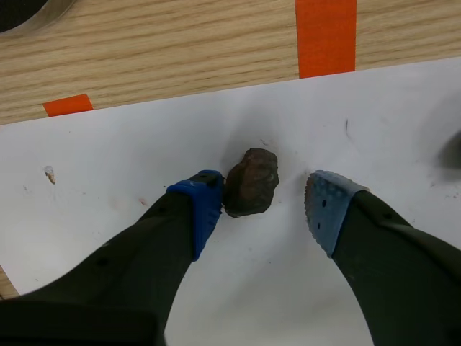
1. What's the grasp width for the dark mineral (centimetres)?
1.9 centimetres
